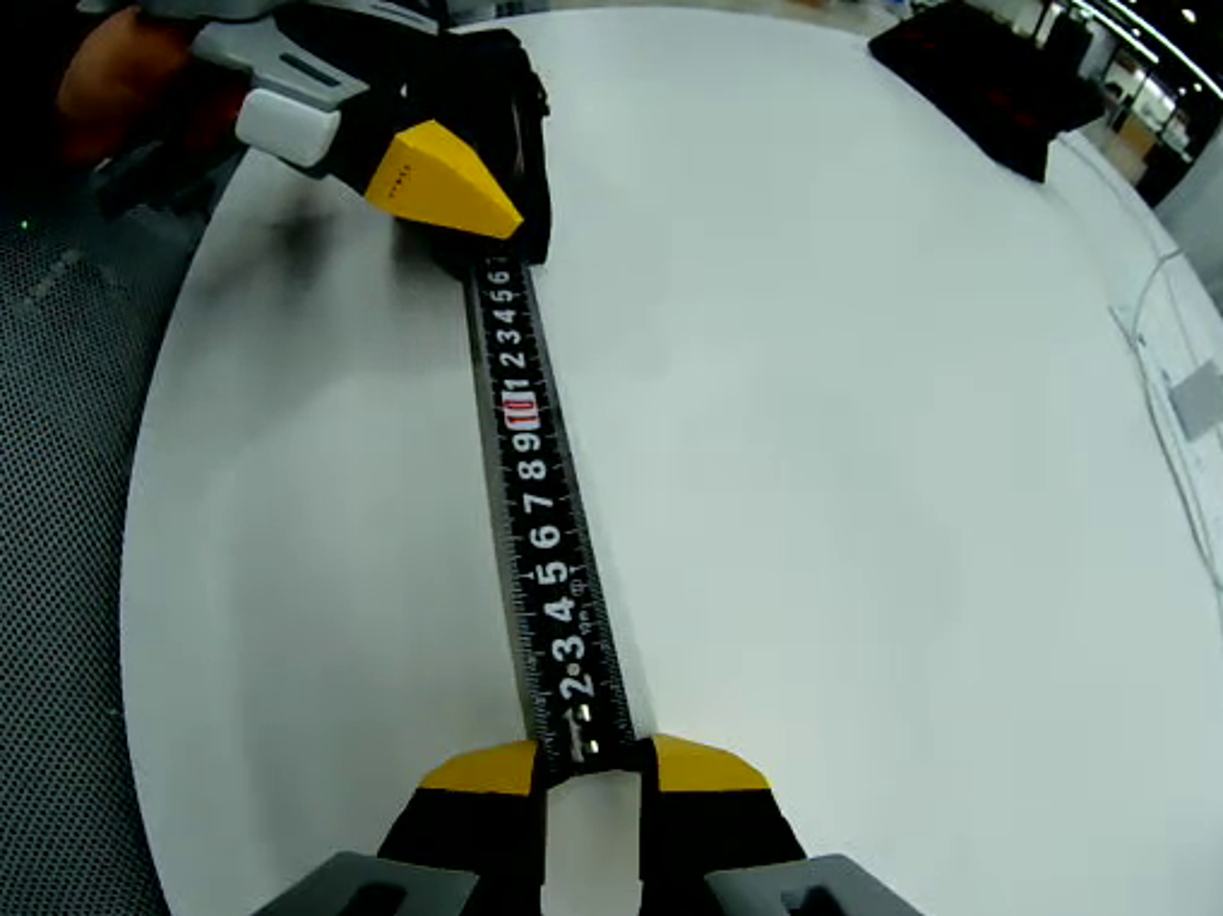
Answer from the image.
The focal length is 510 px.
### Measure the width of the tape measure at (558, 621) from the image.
22 mm.

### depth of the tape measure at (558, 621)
116 mm.

